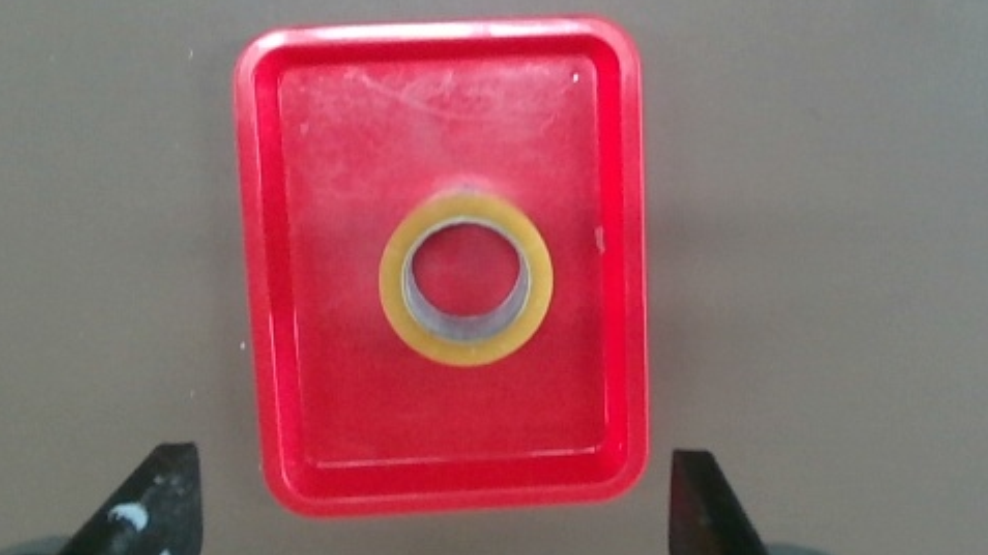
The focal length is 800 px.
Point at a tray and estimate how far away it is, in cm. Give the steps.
Location: (326, 444)
Endpoints: (434, 23), (459, 507)
Span in the image = √((459 - 434)² + (507 - 23)²) = 485 px
True span ≈ 33.1 cm
Distance from the camera = focal length · true span / span in the image = 800 · 33.1 / 485 = 54.6 cm
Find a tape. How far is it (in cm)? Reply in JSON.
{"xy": [465, 344], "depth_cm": 52.0}
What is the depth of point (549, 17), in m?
0.55
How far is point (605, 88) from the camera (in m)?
0.55
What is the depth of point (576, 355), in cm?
57.5
